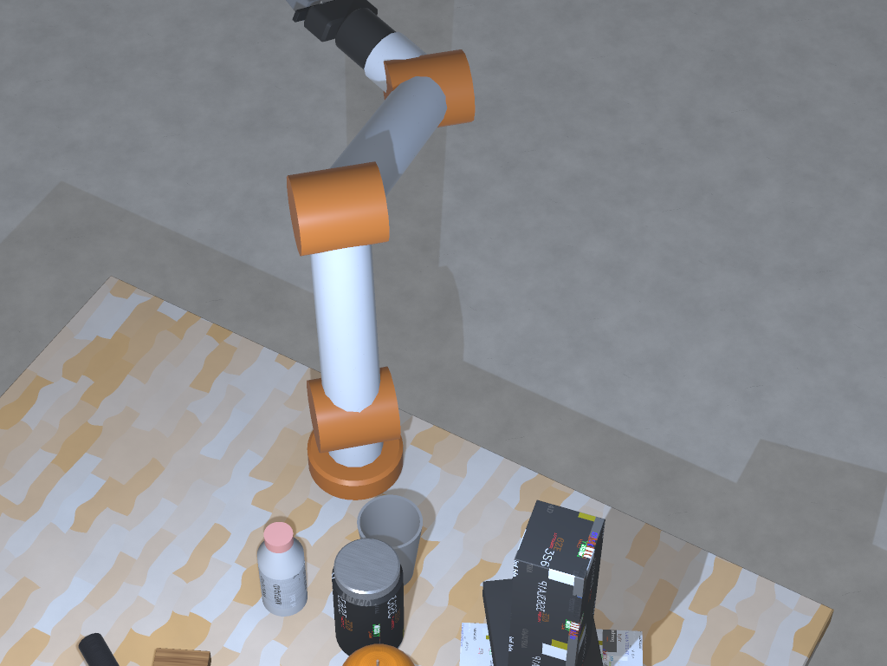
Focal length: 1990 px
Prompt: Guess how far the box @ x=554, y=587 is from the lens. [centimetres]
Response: 183

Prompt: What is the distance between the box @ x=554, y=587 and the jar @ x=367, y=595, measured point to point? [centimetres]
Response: 23

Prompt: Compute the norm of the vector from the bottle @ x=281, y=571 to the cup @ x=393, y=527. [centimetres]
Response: 15

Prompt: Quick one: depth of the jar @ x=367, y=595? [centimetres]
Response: 197

